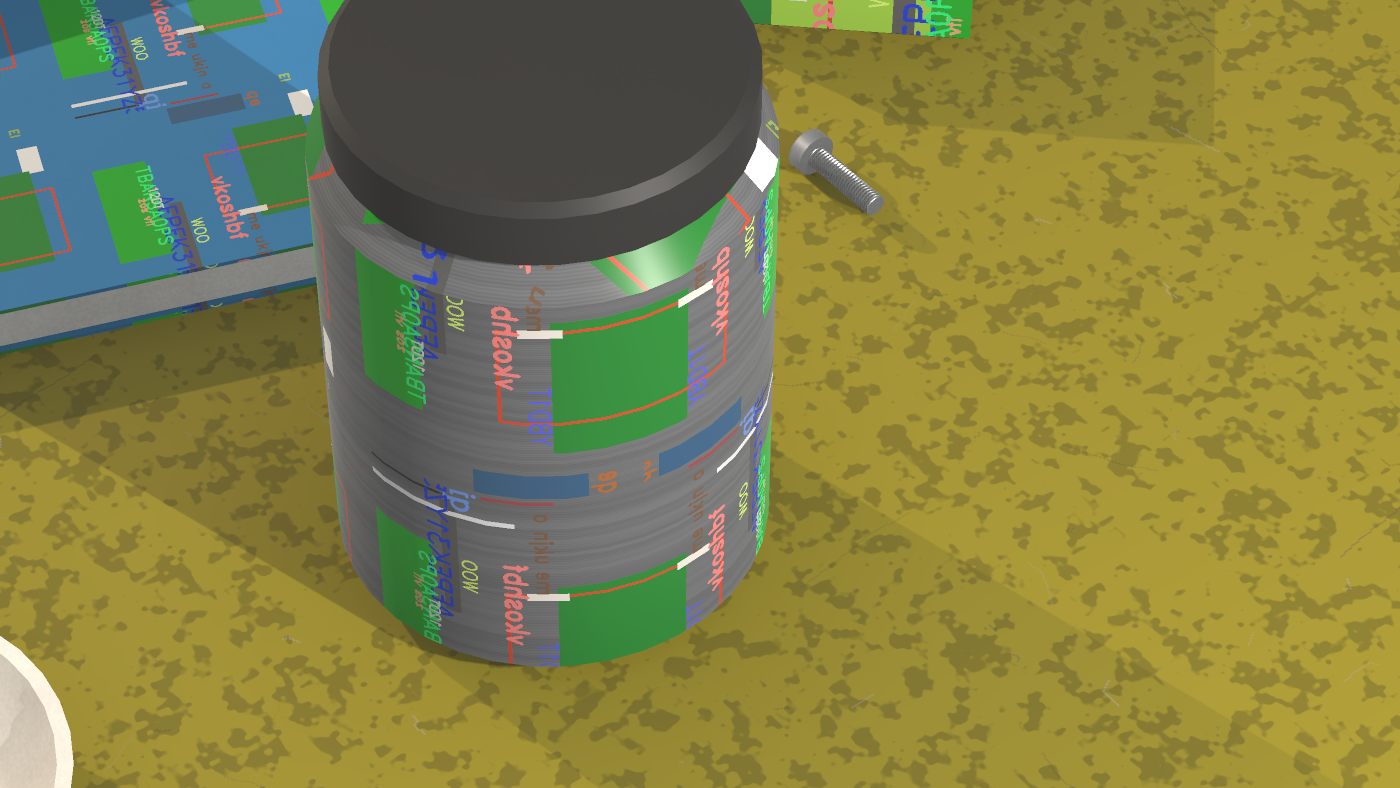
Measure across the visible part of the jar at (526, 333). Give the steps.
Real span ≈ 8.2 cm
Edge pixels: (321, 333), (773, 333)
Span in the image = 773 - 321 = 452 px
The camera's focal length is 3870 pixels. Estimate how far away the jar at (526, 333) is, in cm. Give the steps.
Distance = focal length * real span / span in the image = 3870 * 8.2 / 452 = 70.2 cm
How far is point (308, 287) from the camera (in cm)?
80.5
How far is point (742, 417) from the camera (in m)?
0.71
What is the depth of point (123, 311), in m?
0.80
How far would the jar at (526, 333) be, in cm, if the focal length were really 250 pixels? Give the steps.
Distance = focal length * real span / span in the image = 250 * 8.2 / 452 = 4.5 cm
